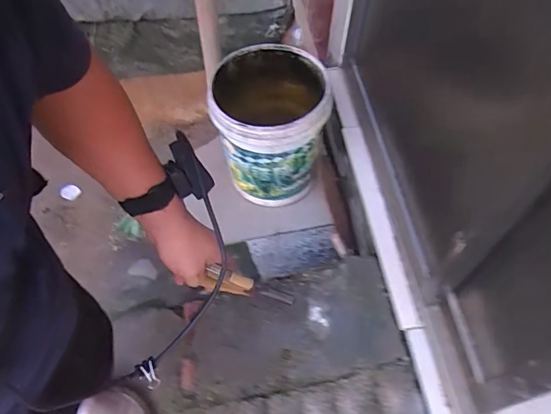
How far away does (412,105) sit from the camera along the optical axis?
1.326 meters

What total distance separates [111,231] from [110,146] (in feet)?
3.611

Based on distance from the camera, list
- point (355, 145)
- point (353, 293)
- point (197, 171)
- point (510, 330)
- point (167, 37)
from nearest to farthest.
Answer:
point (197, 171) < point (510, 330) < point (353, 293) < point (355, 145) < point (167, 37)

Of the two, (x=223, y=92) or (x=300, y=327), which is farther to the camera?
(x=223, y=92)

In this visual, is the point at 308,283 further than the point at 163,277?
No

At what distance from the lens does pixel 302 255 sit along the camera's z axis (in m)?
1.306

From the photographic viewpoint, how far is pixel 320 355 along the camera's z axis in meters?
1.044

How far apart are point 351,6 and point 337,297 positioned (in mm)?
1036

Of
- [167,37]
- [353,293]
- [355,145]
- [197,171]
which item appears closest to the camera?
[197,171]

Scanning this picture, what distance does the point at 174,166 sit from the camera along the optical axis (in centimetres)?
51.6

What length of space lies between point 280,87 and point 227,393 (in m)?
0.803

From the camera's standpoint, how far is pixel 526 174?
1.350 m

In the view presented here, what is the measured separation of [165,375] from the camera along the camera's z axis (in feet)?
3.840

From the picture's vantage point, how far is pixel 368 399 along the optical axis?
97.8 cm

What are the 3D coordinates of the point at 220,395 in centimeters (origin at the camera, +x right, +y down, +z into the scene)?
(-12.9, 44.5, 109.0)

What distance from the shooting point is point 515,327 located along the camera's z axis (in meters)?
0.806

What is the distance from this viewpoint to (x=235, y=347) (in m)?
1.135

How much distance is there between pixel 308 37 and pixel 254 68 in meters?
0.677

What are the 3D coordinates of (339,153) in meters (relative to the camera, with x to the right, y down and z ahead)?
(0.190, -0.160, 1.377)

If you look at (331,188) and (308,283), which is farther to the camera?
(331,188)

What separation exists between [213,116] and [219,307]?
0.489 m

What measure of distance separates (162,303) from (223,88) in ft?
2.129

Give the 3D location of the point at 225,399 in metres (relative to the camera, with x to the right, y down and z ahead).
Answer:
(-0.117, 0.450, 1.083)
